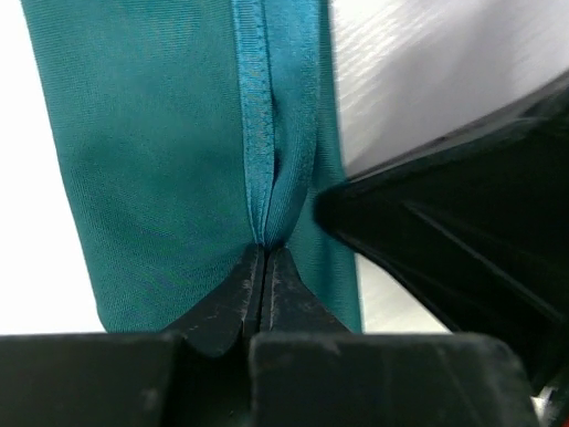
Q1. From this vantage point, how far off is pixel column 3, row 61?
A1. That's 12.7 cm.

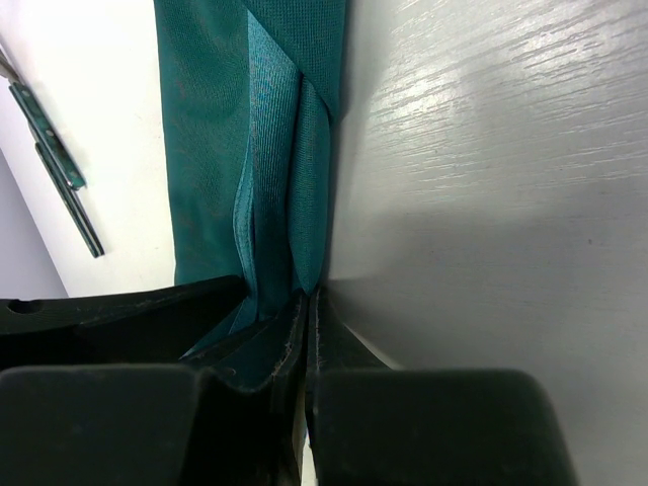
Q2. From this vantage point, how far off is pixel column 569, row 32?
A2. That's 7.2 cm.

